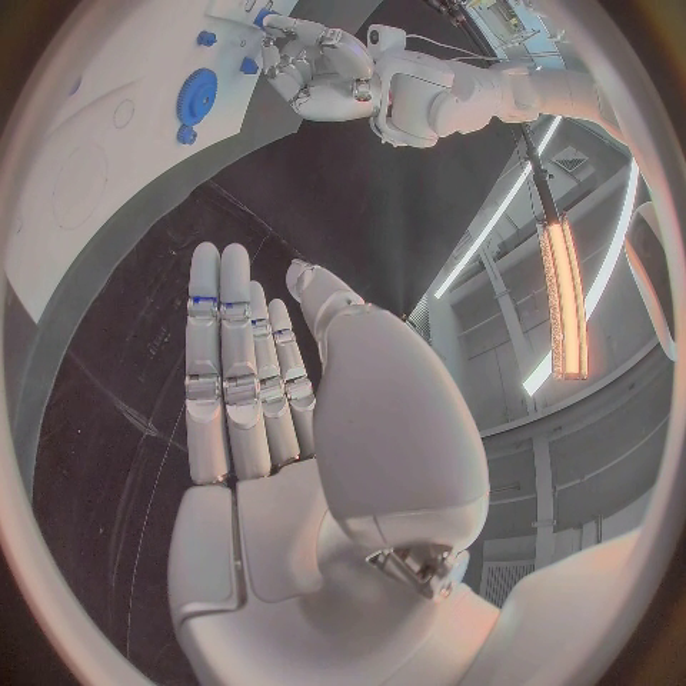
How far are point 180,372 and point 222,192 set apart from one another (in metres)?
0.750

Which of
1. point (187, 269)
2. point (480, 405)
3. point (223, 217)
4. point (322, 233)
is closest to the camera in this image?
point (187, 269)

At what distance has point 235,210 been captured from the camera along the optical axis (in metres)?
0.825

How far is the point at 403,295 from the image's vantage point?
1.247 meters

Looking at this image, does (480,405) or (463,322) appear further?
(463,322)

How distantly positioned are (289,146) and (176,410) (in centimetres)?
102.5

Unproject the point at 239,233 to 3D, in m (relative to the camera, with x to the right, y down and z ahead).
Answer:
(-0.477, -0.431, 0.825)

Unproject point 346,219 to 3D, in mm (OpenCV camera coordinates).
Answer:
(56, -526, 949)

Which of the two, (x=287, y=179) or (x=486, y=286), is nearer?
(x=287, y=179)

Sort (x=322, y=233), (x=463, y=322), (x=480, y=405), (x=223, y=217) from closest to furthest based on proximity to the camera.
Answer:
(x=223, y=217), (x=322, y=233), (x=480, y=405), (x=463, y=322)

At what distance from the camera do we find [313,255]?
3.407 ft

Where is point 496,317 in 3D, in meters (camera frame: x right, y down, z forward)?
(2.169, -0.266, 2.065)

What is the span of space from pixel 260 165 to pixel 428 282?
45.31 inches

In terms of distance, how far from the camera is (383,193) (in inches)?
34.91

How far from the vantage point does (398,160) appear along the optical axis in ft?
2.611

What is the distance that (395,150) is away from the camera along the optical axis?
766mm

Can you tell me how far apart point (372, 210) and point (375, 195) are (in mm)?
71

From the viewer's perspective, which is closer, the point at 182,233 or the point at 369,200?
the point at 182,233

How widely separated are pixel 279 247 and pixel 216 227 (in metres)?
0.339

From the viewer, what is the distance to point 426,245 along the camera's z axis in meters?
1.065

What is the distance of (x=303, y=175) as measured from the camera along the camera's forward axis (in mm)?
805

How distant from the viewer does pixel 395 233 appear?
1013 millimetres

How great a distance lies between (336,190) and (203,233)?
2.178 feet
